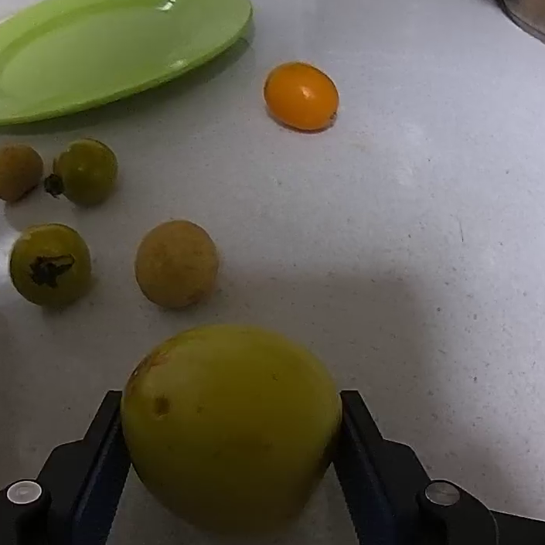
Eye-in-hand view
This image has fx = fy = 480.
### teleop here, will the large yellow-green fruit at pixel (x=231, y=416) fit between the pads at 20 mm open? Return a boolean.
False

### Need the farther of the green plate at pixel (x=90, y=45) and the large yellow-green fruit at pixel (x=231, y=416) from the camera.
green plate

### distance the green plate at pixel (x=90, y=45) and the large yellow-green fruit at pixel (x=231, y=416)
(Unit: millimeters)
297

